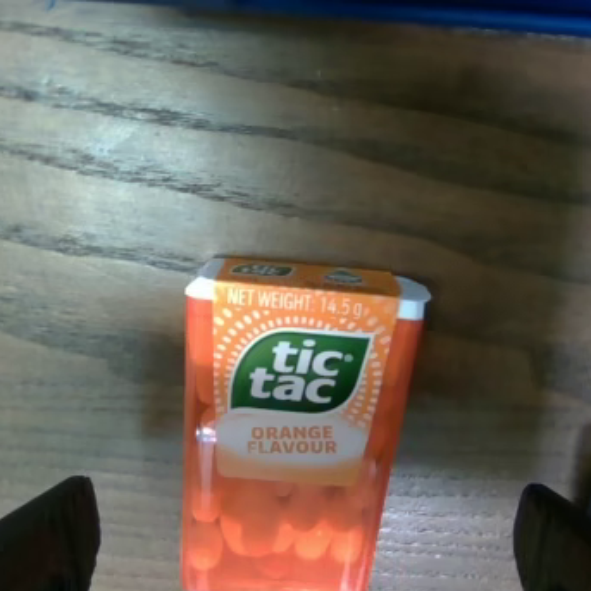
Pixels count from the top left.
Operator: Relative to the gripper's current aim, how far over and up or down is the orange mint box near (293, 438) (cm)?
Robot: left by 0.1 cm, up by 1.3 cm
